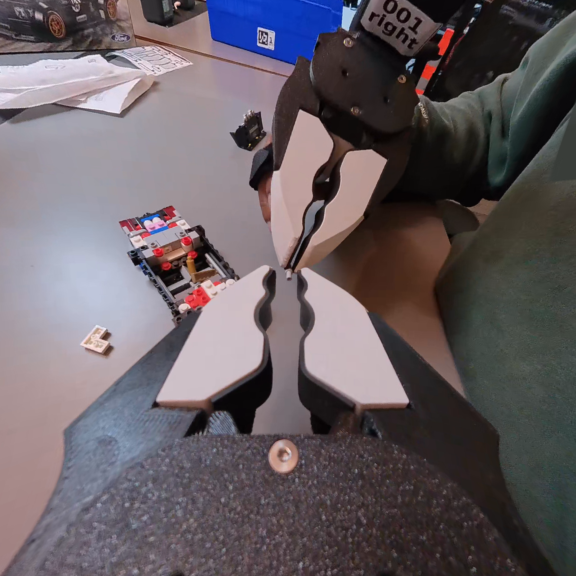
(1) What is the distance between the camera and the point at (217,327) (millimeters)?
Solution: About 85 millimetres
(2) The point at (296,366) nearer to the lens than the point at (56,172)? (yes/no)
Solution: Yes
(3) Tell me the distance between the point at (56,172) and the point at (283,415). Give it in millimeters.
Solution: About 338 millimetres
